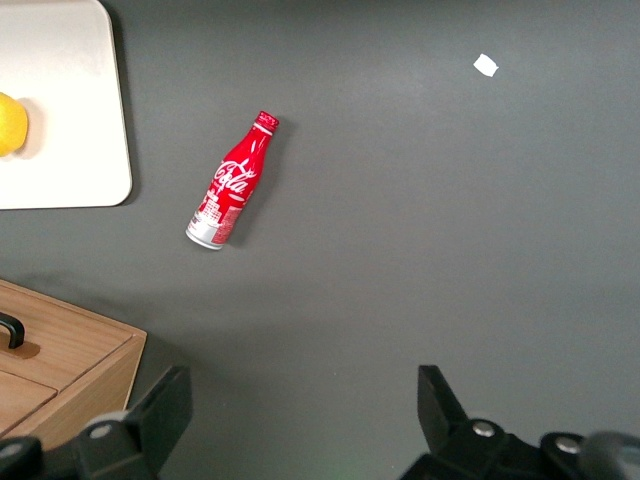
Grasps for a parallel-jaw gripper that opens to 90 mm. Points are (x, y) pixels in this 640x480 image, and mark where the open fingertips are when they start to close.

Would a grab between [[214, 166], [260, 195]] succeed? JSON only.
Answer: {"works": true}

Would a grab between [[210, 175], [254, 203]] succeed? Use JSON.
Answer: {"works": true}

